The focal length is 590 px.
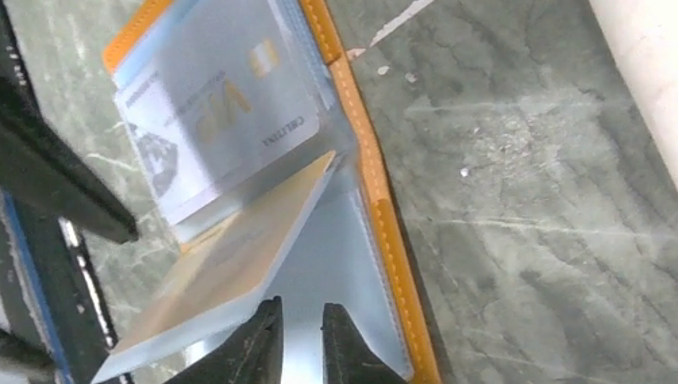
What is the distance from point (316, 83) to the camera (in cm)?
16.7

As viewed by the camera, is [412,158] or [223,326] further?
[412,158]

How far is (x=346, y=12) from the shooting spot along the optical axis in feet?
0.551

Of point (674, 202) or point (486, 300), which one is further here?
point (486, 300)

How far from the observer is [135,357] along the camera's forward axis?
158 millimetres

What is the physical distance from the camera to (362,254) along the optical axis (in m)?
0.169

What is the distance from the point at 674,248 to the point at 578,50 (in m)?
0.046

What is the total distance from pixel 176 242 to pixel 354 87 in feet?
0.363

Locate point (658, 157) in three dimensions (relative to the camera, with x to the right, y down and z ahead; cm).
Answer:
(6.5, -0.7, 12.3)

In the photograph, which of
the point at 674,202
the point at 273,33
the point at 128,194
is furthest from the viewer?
the point at 128,194

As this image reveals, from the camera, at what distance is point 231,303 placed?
13.2 cm

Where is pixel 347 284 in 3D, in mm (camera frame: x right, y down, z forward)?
(2, 28, 174)

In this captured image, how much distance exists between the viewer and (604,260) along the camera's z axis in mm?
131

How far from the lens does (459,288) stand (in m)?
0.155

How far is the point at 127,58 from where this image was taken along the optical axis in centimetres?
22.4

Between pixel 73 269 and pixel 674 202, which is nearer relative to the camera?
pixel 674 202

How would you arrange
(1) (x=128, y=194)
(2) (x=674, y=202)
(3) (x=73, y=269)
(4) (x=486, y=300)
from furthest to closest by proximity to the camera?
(3) (x=73, y=269) → (1) (x=128, y=194) → (4) (x=486, y=300) → (2) (x=674, y=202)

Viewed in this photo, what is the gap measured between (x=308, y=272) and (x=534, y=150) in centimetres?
7.8

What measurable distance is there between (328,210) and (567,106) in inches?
2.84

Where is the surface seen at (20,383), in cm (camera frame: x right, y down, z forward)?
(-20.8, 12.4, 36.6)

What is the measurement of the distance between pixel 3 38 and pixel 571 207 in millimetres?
304

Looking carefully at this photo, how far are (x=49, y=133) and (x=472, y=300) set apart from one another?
0.115 m

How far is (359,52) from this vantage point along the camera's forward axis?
0.167 meters
